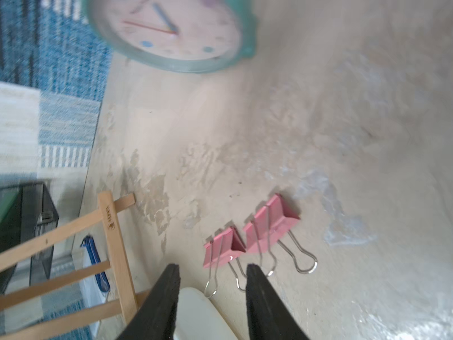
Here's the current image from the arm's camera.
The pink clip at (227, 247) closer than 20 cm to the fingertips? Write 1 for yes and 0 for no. 1
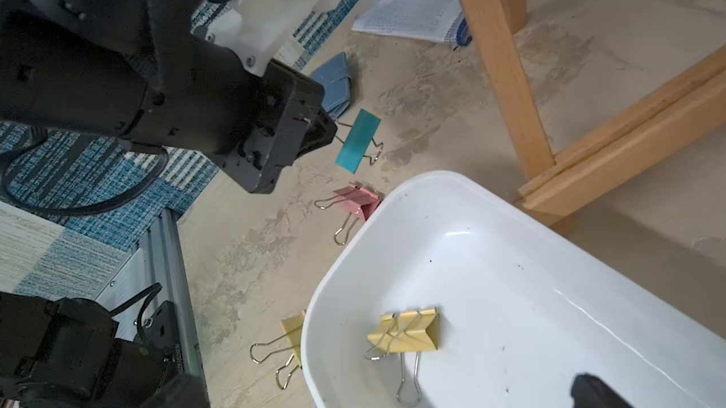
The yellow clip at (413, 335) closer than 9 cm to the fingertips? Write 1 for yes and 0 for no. 0
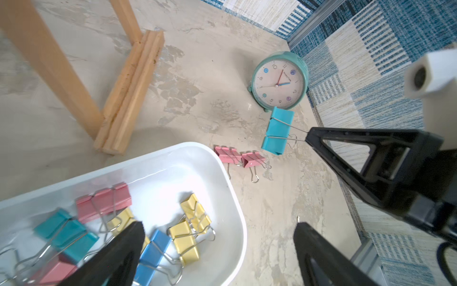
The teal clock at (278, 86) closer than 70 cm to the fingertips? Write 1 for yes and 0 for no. 1
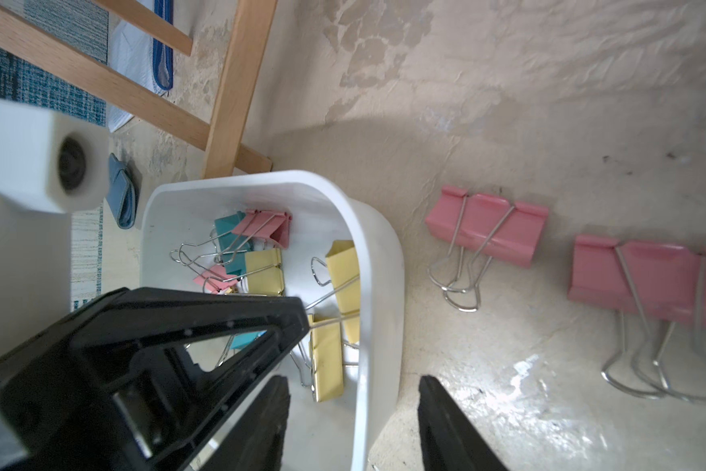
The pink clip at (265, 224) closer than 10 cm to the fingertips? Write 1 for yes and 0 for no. 0
